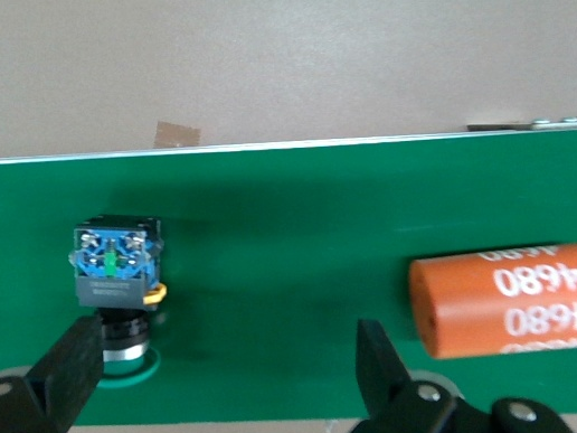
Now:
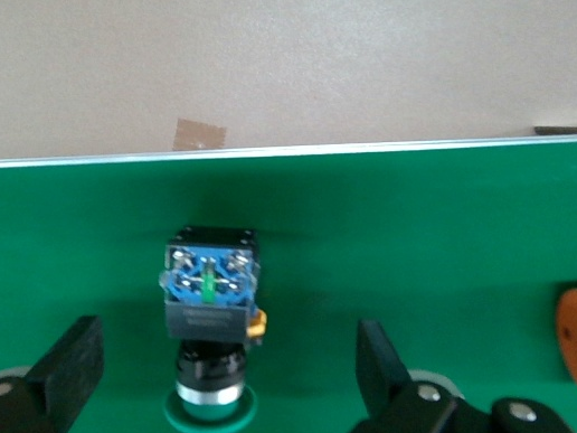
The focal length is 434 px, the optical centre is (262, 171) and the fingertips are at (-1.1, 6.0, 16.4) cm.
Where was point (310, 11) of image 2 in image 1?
[272, 27]
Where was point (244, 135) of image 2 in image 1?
[216, 135]
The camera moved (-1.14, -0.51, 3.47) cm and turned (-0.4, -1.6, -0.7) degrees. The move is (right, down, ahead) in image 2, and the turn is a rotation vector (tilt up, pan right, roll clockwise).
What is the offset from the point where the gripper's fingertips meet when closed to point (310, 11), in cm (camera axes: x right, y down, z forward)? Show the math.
Match in image 1: (272, 27)
Lens distortion: small
With the camera's turn undone = (272, 27) rotated by (0.4, 1.6, 0.7) degrees = (286, 24)
Shift in x = 286 - 310 = -24 px
Pixels from centre = 286 - 262 = 24 px
Depth = (focal length * move right - pixels from centre * move ahead) / shift = (434 * (-1.14) - 24 * 3.47) / (-24) = (-494.76 - 83.28) / (-24) = -578.04 / (-24) = 24.1 cm
Right of the camera = (x - centre x) * depth / focal length = (310 - 262) * 24.1 / 434 = 2.7 cm
Down from the camera = (y - centre y) * depth / focal length = (11 - 171) * 24.1 / 434 = -8.9 cm
From the fingertips = (right, down, depth) - fingertips = (2.7, -8.9, 24.1) - (-1.1, 6.0, 16.4) = (3.8, -14.9, 7.7) cm
Between the fingers? no
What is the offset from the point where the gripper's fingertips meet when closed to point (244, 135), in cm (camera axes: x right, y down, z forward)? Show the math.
Match in image 1: (216, 135)
Lens distortion: small
With the camera's turn undone = (216, 135) rotated by (0.4, 1.6, 0.7) degrees = (229, 132)
Shift in x = 229 - 244 = -15 px
Pixels from centre = 229 - 262 = -33 px
Depth = (focal length * move right - pixels from centre * move ahead) / shift = (434 * (-1.14) - (-33) * 3.47) / (-15) = (-494.76 - (-114.51)) / (-15) = -380.25 / (-15) = 25.4 cm
Right of the camera = (x - centre x) * depth / focal length = (244 - 262) * 25.4 / 434 = -1.1 cm
Down from the camera = (y - centre y) * depth / focal length = (135 - 171) * 25.4 / 434 = -2.1 cm
From the fingertips = (right, down, depth) - fingertips = (-1.1, -2.1, 25.4) - (-1.1, 6.0, 16.4) = (0.0, -8.1, 9.0) cm
Between the fingers? no
